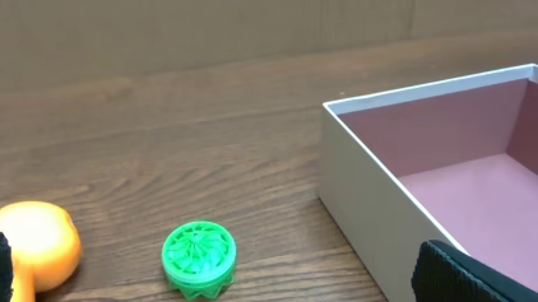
lateral correction for the box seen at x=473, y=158:
right by 233 mm
left or right from the fingertips to the green cap:
left
range to the green cap:
284 mm
